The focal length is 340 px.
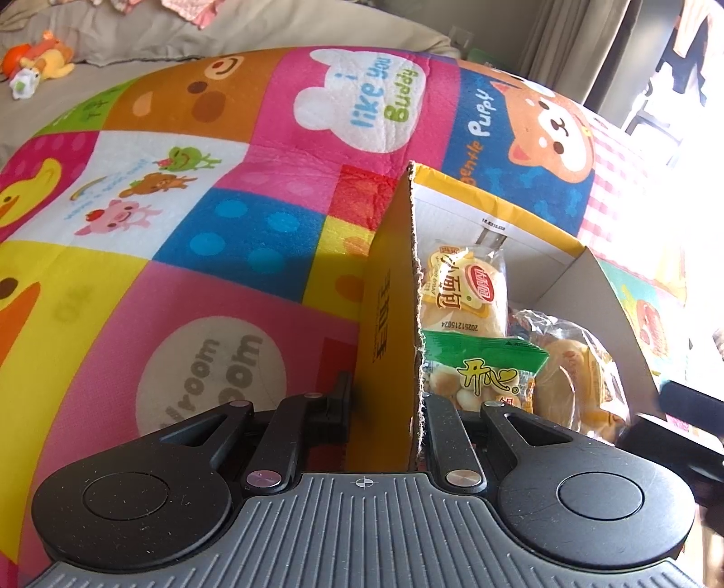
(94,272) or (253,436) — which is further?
(94,272)

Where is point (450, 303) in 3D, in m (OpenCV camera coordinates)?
(0.046, 0.003, 0.173)

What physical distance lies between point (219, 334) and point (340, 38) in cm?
91.4

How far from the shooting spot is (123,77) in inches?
24.52

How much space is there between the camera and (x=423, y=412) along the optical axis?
0.276ft

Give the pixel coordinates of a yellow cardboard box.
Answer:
(389,290)

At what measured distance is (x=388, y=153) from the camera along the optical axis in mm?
328

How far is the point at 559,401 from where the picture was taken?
13.0 centimetres

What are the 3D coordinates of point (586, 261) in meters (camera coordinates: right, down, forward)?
(0.171, -0.028, 0.218)

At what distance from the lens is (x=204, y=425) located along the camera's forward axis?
3.06 inches

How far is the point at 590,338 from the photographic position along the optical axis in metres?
0.152

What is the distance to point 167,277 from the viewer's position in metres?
0.178

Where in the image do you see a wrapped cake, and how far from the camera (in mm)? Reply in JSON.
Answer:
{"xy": [584, 380], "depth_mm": 132}

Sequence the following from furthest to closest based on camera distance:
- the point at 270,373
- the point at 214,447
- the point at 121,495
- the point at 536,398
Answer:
1. the point at 270,373
2. the point at 536,398
3. the point at 214,447
4. the point at 121,495

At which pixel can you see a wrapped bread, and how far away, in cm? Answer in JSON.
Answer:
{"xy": [462, 290], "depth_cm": 17.9}

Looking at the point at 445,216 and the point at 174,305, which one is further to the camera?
the point at 445,216

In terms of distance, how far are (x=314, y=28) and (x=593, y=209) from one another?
83.7cm

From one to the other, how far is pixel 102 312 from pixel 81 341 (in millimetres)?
22

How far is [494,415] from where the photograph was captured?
8.2 cm

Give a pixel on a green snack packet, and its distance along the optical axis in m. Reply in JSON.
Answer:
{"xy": [480, 367], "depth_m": 0.137}

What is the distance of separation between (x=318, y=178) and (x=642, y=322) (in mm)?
442
